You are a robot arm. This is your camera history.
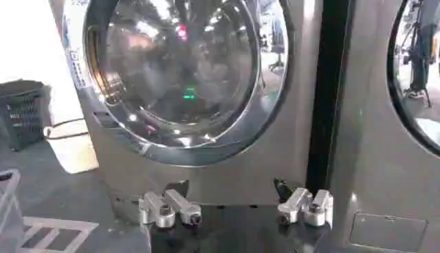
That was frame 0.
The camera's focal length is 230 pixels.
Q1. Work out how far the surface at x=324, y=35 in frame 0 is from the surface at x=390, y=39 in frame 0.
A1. 5.7 inches

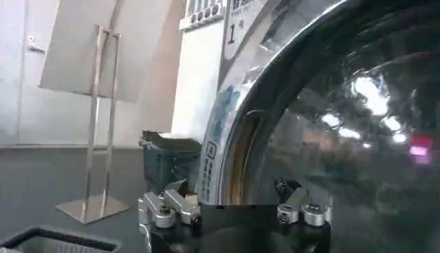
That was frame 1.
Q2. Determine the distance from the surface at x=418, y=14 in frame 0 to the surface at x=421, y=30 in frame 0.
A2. 1.4 inches

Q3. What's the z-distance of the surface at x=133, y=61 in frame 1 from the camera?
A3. 56.3 inches

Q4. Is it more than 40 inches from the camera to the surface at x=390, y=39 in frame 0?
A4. no

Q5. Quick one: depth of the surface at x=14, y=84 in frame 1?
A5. 89.5 inches

